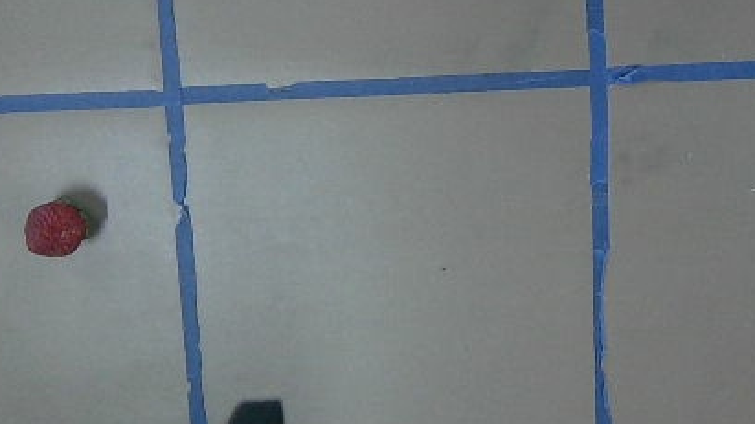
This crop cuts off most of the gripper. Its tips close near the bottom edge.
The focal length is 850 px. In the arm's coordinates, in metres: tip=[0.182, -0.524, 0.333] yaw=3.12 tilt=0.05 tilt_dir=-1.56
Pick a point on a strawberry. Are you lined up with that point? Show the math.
Strawberry: pixel (54, 230)
Where the gripper would land: (503, 181)
Offset right in the image ≈ -0.247 m
Offset up in the image ≈ -0.018 m
Image right, in the arm's axes = (cos(yaw), sin(yaw)) = (cos(3.12), sin(3.12)) = (-1.000, 0.022)
Image up, in the arm's axes = (-sin(yaw), cos(yaw)) = (-0.022, -1.000)
Move = offset right × image right + offset up × image up = -0.247 × (-1.000, 0.022) + (-0.018) × (-0.022, -1.000) = (0.247, 0.013) m
Goal = tip + move = (0.182, -0.524) + (0.247, 0.013) = (0.429, -0.511) m
Distance to move = √(0.247² + 0.013²) = 0.247 m
Lined up (within 0.02 m)? 0.247 ≥ 0.02, so no
